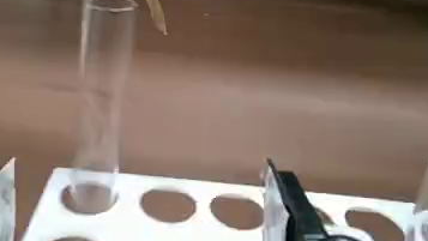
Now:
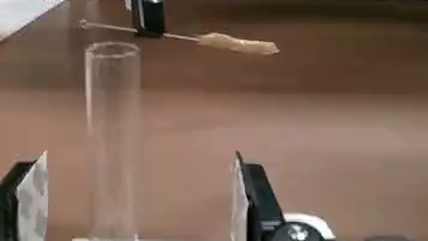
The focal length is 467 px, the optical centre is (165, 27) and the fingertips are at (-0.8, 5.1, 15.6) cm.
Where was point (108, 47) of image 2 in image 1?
out of view
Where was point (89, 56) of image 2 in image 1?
[86, 7]
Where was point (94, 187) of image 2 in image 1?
[78, 128]
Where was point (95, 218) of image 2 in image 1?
[77, 153]
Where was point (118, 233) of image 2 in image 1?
[99, 167]
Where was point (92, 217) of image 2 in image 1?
[75, 152]
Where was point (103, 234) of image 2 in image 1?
[85, 166]
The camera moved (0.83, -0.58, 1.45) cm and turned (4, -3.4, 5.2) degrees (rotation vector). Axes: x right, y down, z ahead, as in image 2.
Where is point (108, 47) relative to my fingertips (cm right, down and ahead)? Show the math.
In image 1: out of view, so can't triangulate
Estimated depth ≈ 15.9 cm
Right of the camera = (x − centre x) × depth ÷ focal length = (108 − 165) × 15.9 ÷ 467 = -1.9 cm
Down from the camera = (y − centre y) × depth ÷ focal length = (47 − 27) × 15.9 ÷ 467 = 0.7 cm
Offset = (right, down, depth) − fingertips = (-1.9, 0.7, 15.9) − (-0.8, 5.1, 15.6) = (-1.1, -4.4, 0.3) cm
Is that point where the fingertips would close? no
